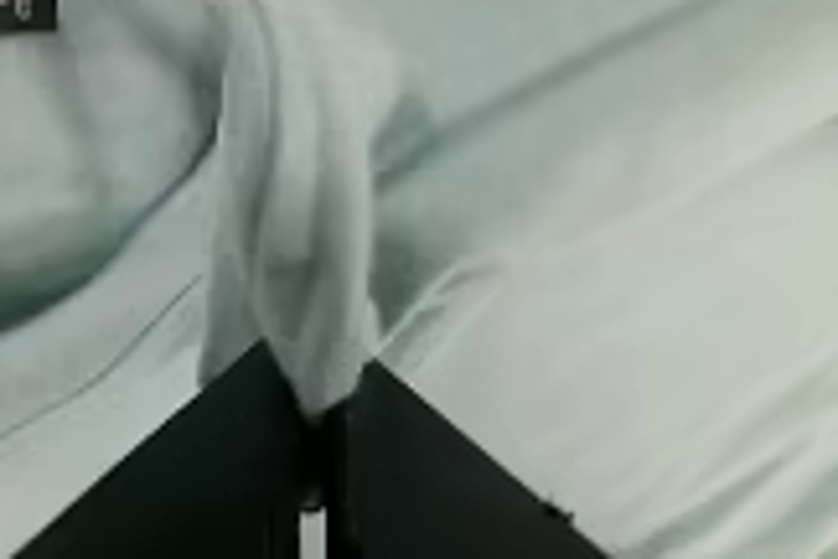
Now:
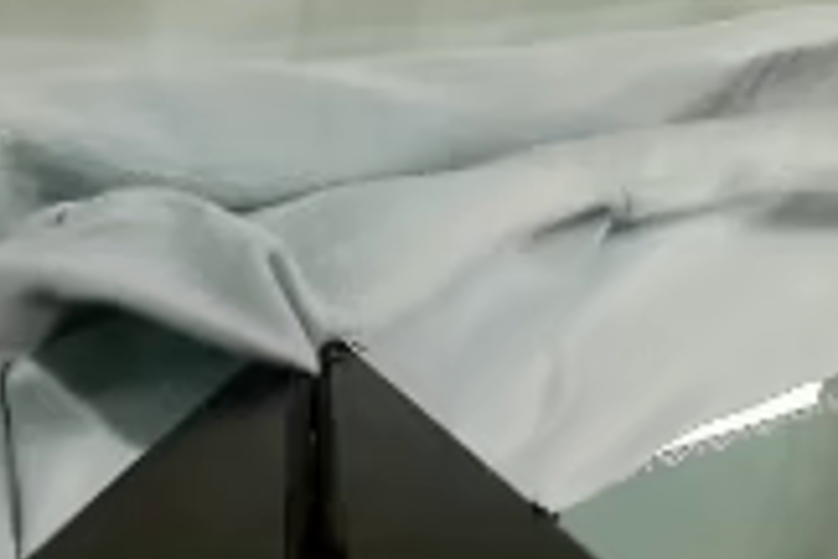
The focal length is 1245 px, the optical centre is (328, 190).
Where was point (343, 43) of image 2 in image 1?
out of view
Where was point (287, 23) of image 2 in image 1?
out of view
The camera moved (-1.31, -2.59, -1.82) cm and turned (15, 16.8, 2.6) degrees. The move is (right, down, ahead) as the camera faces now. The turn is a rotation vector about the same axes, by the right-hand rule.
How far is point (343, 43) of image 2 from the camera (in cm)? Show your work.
In image 1: out of view, so can't triangulate
Depth by eye ≈ 28.7 cm
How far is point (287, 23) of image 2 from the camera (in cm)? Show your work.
In image 1: out of view, so can't triangulate
Depth by eye ≈ 27.4 cm
